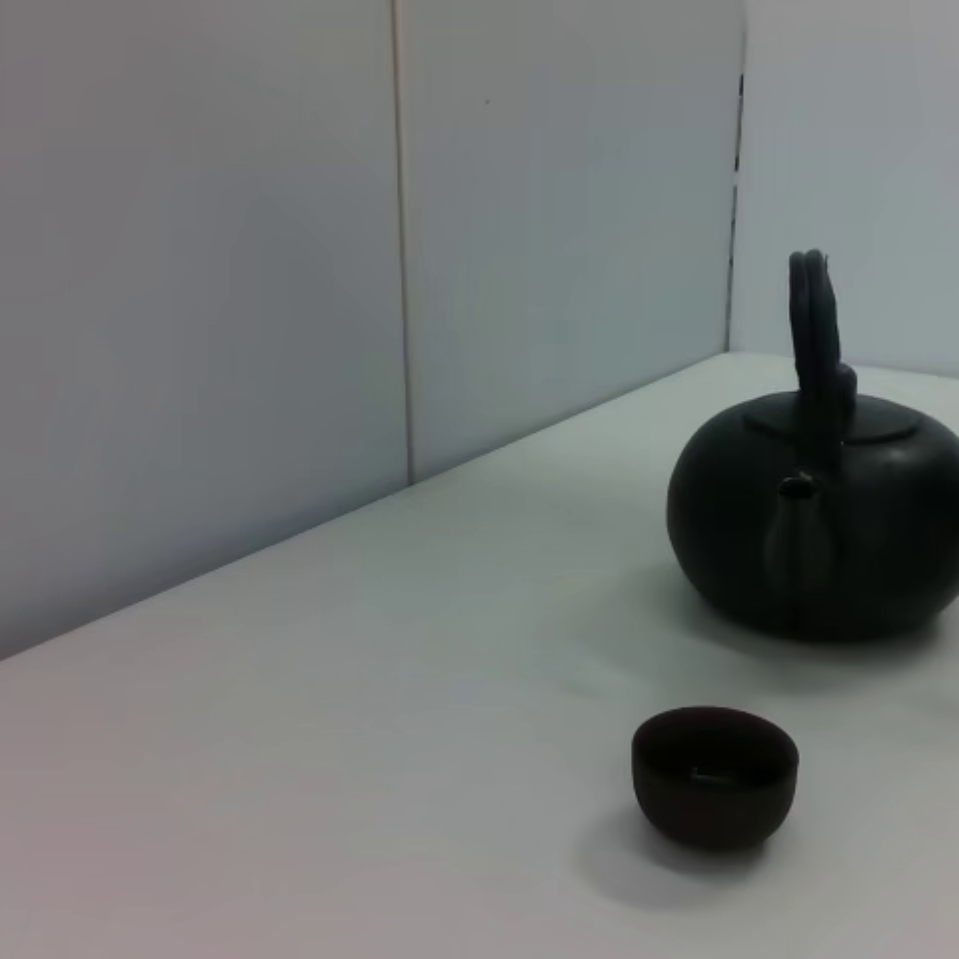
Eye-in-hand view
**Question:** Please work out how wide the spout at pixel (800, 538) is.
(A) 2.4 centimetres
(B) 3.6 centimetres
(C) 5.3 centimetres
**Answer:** A

